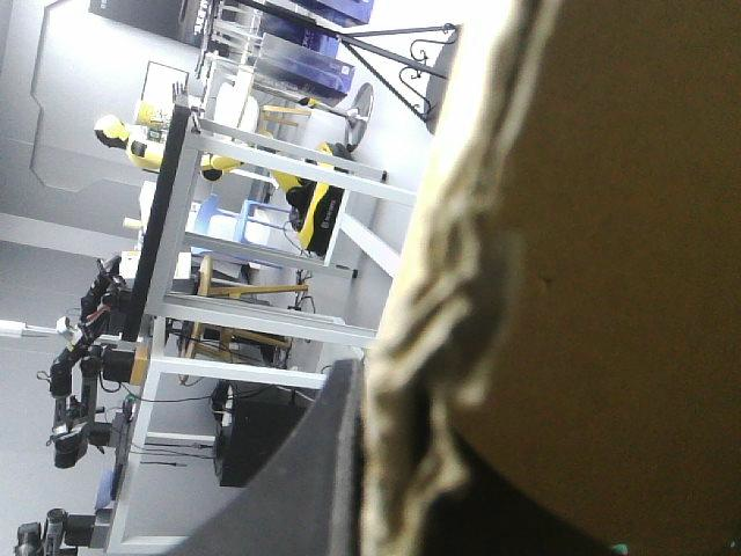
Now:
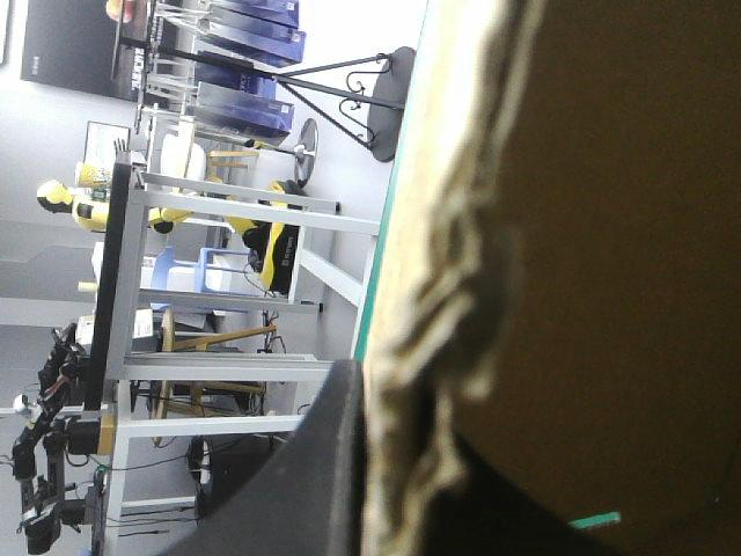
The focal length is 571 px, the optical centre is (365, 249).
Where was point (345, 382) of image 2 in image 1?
on the gripper
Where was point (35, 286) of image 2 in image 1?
[83, 217]
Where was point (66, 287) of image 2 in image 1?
[112, 221]
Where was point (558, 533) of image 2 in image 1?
on the gripper
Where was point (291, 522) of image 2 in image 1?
on the gripper
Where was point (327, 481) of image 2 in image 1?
on the gripper
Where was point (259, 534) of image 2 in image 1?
on the gripper
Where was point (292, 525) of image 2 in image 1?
on the gripper
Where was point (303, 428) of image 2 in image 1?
on the gripper
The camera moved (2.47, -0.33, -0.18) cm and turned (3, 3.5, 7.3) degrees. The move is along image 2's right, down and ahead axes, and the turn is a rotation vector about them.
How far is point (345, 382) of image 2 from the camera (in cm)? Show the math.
Match in image 1: it moves with the camera, so can't triangulate
Depth ≈ 10.3 cm
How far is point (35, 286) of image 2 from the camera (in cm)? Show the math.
Match in image 1: (83, 217)
Lens distortion: small
Corrected for the turn = (83, 217) rotated by (-3, -3.5, -7.3) degrees = (38, 286)
Parallax in x = 38 - 35 = 3 px, too small to triangulate
Depth ≈ 449.6 cm
